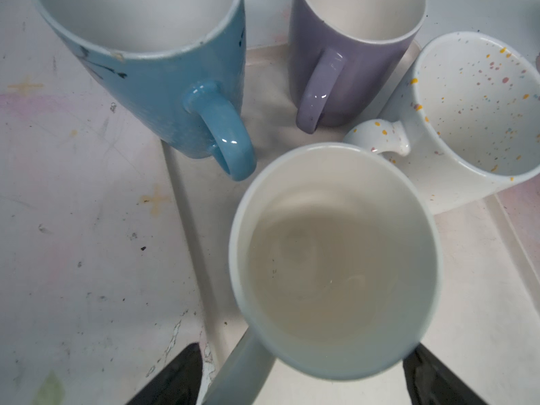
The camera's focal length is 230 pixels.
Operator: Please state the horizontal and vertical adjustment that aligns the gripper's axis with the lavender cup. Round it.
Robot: right 1 inch and up 4 inches
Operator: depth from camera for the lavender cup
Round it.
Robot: approximately 5 inches
